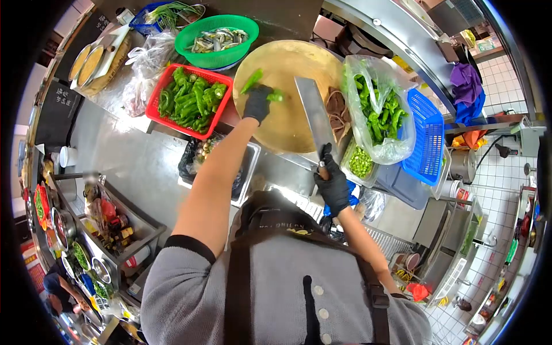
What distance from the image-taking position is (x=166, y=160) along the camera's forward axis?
132.7 cm

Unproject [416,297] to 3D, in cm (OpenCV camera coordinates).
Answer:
(162.5, 145.6, 125.0)

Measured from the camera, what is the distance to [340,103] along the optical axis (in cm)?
53.6

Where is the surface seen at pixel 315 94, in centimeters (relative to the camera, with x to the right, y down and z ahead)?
(9.6, -23.1, 45.5)

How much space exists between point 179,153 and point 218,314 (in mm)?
1466

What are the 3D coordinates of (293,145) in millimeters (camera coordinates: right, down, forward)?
(40, -100, 558)

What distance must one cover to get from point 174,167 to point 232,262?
1.425 m

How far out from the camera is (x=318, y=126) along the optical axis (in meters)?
0.454

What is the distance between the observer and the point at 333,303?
151 millimetres

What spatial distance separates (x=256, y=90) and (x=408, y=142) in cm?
52.9

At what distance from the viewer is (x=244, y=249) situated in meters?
0.221

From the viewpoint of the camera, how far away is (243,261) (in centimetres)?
19.8

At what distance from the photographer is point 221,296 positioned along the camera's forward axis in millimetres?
143

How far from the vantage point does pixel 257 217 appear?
51.3cm

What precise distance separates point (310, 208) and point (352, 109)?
3.546 feet

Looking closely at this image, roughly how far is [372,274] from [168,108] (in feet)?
2.491

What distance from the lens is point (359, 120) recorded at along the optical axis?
0.471m

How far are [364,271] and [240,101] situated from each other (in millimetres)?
547
